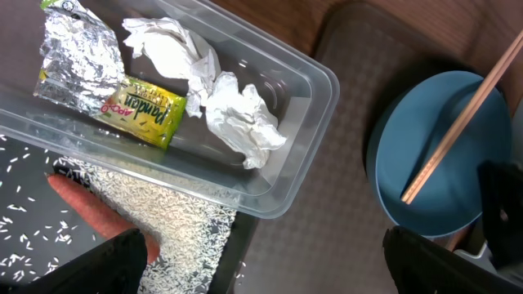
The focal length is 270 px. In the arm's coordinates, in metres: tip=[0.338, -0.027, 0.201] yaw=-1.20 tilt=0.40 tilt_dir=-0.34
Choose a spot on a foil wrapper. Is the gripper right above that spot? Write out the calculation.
Foil wrapper: pixel (82, 76)
Where the gripper would land: (213, 149)
Gap right in the picture: about -0.117 m
Gap up in the picture: about 0.074 m
Picture right, in the arm's axes = (cos(yaw), sin(yaw)) = (cos(-1.20), sin(-1.20)) = (0.362, -0.932)
Picture up, in the arm's axes = (-sin(yaw), cos(yaw)) = (0.932, 0.362)
Move = gap right * picture right + gap up * picture up = -0.117 * (0.362, -0.932) + 0.074 * (0.932, 0.362) = (0.027, 0.136) m
Target = tip + move = (0.338, -0.027) + (0.027, 0.136) = (0.365, 0.109) m
Distance to move = sqrt(0.027^2 + 0.136^2) = 0.139 m
Lined up (within 0.02 m)? 0.139 >= 0.02, so no
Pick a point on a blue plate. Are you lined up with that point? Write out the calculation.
Blue plate: pixel (418, 118)
Where the gripper would land: (213, 149)
Gap right in the picture: about 0.265 m
Gap up in the picture: about 0.034 m
Picture right, in the arm's axes = (cos(yaw), sin(yaw)) = (cos(-1.20), sin(-1.20)) = (0.362, -0.932)
Picture up, in the arm's axes = (-sin(yaw), cos(yaw)) = (0.932, 0.362)
Move = gap right * picture right + gap up * picture up = 0.265 * (0.362, -0.932) + 0.034 * (0.932, 0.362) = (0.128, -0.235) m
Target = tip + move = (0.338, -0.027) + (0.128, -0.235) = (0.466, -0.262) m
Distance to move = sqrt(0.128^2 + (-0.235)^2) = 0.268 m
Lined up (within 0.02 m)? 0.268 >= 0.02, so no
